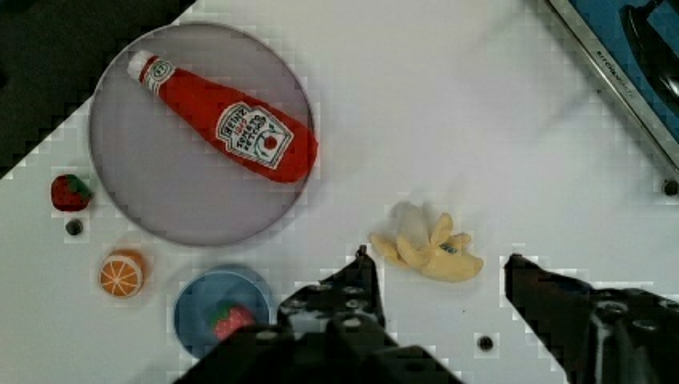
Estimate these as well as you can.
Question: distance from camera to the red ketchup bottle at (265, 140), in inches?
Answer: 20.3in

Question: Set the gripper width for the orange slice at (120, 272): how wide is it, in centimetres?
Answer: 4.9cm

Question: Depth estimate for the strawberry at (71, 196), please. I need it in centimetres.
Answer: 54.8cm

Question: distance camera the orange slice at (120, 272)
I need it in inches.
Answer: 21.9in

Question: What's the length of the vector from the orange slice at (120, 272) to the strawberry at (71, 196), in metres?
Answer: 0.101m

